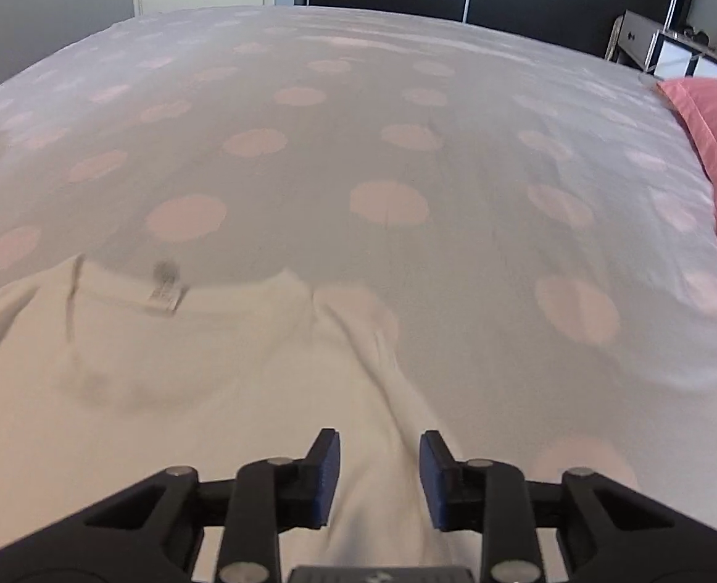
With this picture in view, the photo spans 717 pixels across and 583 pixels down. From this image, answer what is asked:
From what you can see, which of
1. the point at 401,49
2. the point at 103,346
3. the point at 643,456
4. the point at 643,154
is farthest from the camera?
the point at 401,49

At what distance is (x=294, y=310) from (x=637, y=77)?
1152 millimetres

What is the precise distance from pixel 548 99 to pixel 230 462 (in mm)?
717

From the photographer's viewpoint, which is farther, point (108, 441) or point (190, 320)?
point (190, 320)

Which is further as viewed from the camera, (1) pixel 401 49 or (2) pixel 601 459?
(1) pixel 401 49

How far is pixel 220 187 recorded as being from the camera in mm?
422

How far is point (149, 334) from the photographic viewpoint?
0.291 metres

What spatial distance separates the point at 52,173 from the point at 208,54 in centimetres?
44.3

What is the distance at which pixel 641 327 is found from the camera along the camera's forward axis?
32.1cm

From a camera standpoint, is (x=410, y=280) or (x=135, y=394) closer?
(x=135, y=394)

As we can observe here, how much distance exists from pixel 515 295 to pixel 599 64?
995 millimetres

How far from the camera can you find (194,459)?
231 millimetres

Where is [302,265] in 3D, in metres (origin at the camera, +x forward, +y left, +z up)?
(0.348, 0.043, 0.020)

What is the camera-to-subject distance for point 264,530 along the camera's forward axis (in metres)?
0.066

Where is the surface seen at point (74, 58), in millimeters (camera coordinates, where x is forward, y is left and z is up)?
(853, 682, 570)

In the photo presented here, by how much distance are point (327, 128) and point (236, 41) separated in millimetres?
479

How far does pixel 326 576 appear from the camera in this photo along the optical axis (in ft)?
0.174

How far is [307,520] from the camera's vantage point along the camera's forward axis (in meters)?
0.087

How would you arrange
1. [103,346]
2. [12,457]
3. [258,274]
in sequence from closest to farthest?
[12,457], [103,346], [258,274]

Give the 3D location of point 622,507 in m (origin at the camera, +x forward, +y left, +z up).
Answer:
(0.069, -0.049, -0.040)

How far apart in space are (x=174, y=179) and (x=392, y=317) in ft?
0.890

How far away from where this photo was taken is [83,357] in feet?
0.892

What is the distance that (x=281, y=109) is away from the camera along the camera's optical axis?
1.840 feet
